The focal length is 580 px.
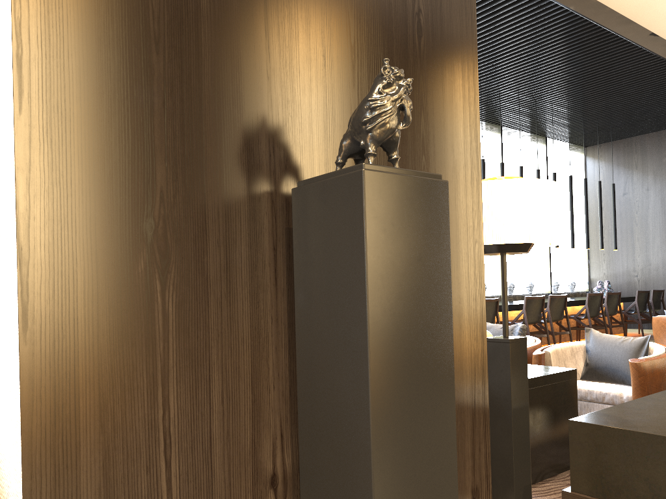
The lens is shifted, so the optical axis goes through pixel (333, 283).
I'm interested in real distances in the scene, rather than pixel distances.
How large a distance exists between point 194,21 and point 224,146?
26 cm

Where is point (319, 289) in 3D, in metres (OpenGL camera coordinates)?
(-0.03, -0.01, -1.18)

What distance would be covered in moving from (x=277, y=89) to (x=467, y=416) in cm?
105

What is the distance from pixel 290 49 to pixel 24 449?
0.99 metres

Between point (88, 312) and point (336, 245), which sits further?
point (336, 245)

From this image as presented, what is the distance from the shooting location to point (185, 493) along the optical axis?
3.74 feet

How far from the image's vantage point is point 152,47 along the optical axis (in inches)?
44.3

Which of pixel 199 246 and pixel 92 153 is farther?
pixel 199 246

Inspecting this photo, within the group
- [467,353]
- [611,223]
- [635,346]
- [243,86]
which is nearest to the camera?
[243,86]

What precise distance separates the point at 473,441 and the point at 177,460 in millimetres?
921

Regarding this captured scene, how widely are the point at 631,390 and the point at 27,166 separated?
10.4 feet

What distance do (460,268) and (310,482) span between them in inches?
30.6

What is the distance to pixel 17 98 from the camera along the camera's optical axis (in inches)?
38.4

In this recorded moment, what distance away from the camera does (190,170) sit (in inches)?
46.0

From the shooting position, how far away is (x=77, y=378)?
3.36 ft

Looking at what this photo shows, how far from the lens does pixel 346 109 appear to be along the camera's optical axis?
1.42 m

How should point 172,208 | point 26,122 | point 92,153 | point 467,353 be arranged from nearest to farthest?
point 26,122, point 92,153, point 172,208, point 467,353

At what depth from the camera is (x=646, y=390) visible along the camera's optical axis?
10.2 feet

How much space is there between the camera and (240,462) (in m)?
1.22

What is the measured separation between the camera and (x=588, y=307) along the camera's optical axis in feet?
28.3

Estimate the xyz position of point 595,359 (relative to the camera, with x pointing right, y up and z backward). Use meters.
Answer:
(1.67, -0.48, -3.66)

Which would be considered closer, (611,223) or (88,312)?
(88,312)

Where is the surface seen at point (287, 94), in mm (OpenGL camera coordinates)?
(-104, 433, -1319)
